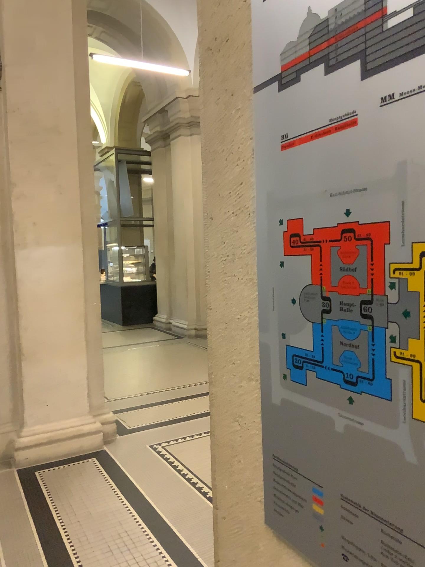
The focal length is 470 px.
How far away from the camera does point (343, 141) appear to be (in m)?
0.60

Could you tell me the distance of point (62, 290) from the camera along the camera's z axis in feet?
13.0

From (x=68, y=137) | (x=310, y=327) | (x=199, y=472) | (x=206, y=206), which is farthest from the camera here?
(x=68, y=137)

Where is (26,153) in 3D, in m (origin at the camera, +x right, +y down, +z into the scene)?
(-1.48, -0.99, 3.76)

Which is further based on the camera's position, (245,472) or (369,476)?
(245,472)

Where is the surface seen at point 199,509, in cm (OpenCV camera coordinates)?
(-8, 149, 302)

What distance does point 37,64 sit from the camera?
12.4ft

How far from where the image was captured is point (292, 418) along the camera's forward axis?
73 cm

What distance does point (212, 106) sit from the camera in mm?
890

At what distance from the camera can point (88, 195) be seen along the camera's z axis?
4.19 meters

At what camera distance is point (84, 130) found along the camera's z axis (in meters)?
4.06

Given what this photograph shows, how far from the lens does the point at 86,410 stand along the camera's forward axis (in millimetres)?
4078

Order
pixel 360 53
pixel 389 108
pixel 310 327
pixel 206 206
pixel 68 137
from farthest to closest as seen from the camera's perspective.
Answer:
1. pixel 68 137
2. pixel 206 206
3. pixel 310 327
4. pixel 360 53
5. pixel 389 108

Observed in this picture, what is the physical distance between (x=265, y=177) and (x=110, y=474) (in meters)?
3.31

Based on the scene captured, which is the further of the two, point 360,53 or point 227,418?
point 227,418

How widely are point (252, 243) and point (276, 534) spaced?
49 cm

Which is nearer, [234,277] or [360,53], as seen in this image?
[360,53]

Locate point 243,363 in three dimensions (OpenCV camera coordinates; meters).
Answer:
(0.06, 0.16, 0.86)

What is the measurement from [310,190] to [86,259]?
12.3ft

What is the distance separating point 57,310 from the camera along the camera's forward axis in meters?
3.94

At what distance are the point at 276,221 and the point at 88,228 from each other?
12.1 ft

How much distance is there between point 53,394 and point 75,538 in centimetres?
141

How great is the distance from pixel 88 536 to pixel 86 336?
5.80 feet
